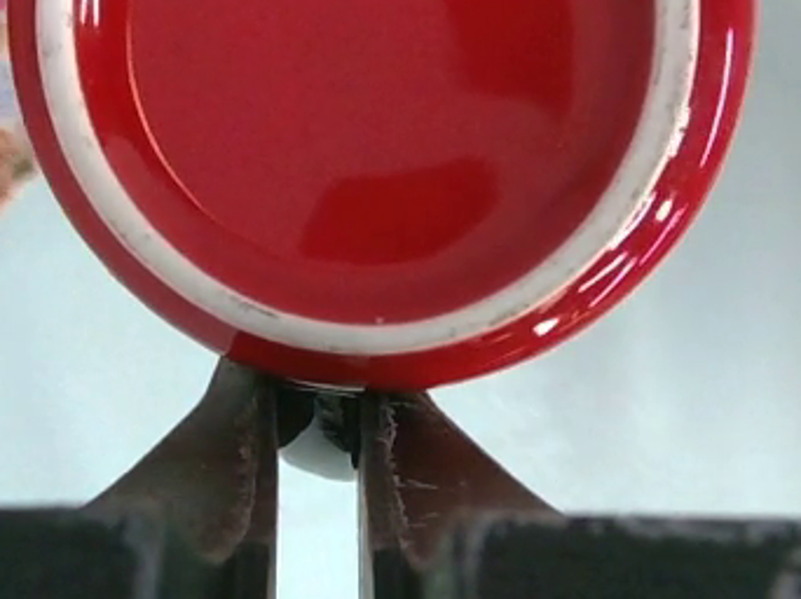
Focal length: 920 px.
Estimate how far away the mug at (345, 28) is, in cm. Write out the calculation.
Physical span ≈ 8.1 cm
Opposite edges: (10, 28), (750, 28)
Span in the image = 750 − 10 = 740 px
Depth = focal length × physical span / span in the image = 920 × 8.1 / 740 = 10.1 cm
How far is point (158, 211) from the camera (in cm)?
10.5
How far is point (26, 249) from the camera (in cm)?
27.8
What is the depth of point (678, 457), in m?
0.36
